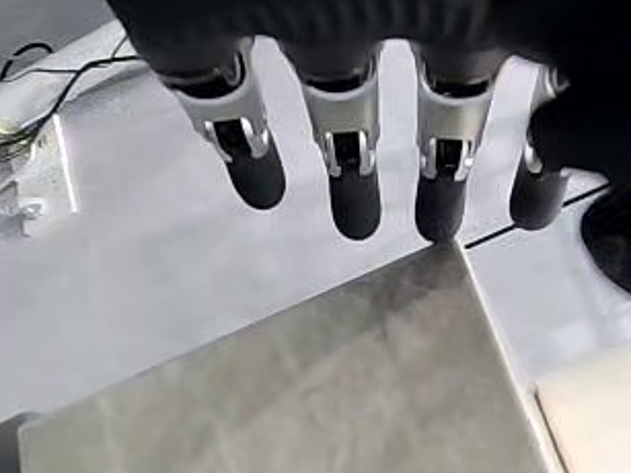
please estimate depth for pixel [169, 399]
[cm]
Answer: approximately 23cm
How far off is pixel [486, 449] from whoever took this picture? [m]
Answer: approximately 0.18m
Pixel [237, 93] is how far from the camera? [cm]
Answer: approximately 14cm
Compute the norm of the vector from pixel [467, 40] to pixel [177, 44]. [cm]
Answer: approximately 4cm
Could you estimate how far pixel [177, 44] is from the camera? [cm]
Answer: approximately 10cm
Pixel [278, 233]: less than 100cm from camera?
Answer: yep
